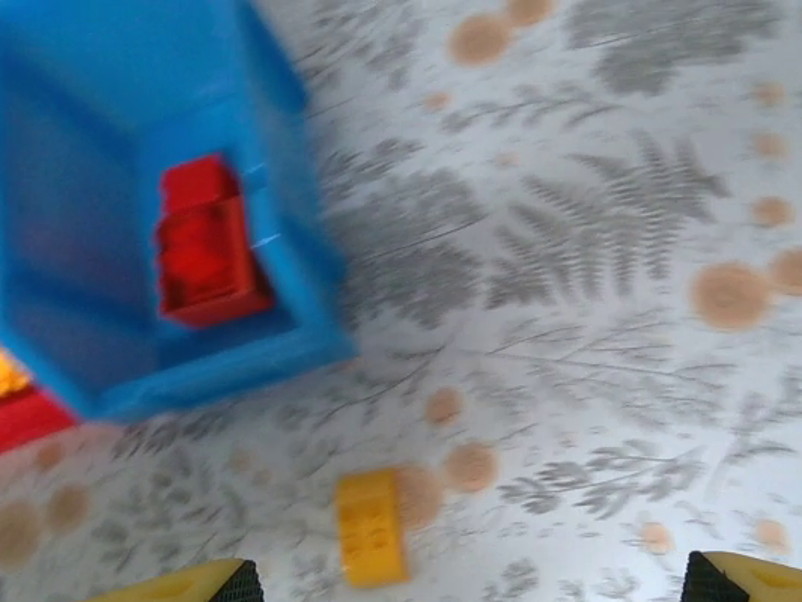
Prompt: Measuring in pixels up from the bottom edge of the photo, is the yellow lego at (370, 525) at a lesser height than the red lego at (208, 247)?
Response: Yes.

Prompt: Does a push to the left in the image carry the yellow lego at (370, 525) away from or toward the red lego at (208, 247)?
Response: Toward.

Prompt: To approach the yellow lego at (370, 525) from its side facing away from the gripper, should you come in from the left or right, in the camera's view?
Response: Left.

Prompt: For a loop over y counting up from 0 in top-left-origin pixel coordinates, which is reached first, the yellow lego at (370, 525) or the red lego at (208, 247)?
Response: The red lego.

